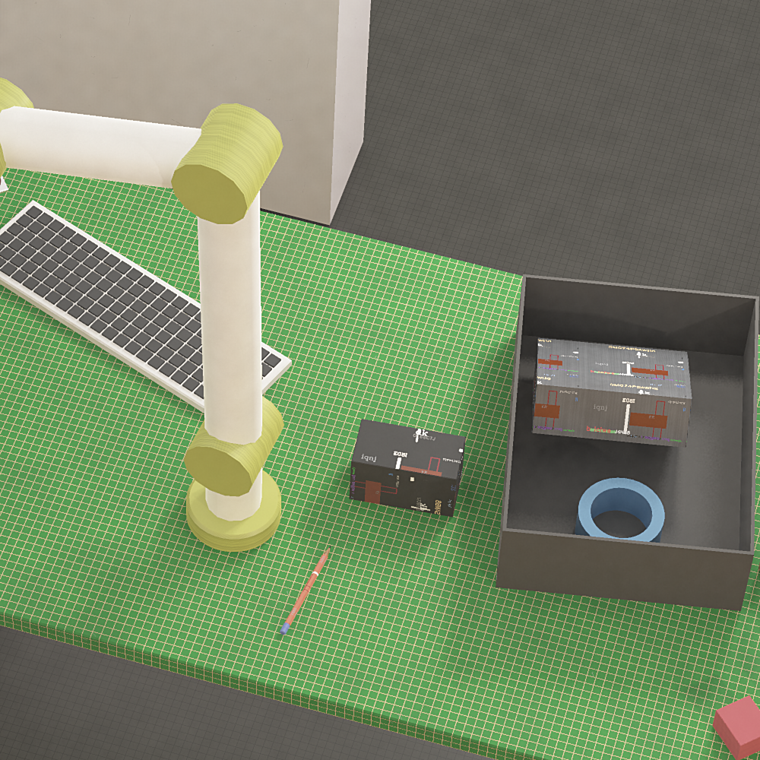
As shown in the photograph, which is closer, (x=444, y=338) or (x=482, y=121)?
(x=444, y=338)

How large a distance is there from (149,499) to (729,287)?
1.681 m

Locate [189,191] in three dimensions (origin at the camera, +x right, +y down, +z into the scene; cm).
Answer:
(-20.4, -20.1, 340.8)

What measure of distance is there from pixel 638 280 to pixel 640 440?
1458mm

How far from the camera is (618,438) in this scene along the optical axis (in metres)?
3.917

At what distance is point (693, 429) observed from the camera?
4.040m

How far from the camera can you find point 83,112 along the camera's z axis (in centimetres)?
535.0

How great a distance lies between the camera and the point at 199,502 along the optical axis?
3.900m

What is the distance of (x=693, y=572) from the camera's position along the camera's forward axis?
12.536ft

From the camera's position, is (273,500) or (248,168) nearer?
(248,168)

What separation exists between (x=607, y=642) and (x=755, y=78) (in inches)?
80.13

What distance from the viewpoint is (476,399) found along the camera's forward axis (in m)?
4.060

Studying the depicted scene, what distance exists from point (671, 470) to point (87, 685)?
120.0cm

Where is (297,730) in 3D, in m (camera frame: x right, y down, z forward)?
(-0.124, 0.527, 4.780)

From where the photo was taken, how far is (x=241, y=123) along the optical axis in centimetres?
340.5

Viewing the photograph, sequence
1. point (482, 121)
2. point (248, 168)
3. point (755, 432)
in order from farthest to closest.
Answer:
point (482, 121)
point (755, 432)
point (248, 168)

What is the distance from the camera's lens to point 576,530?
3.916m
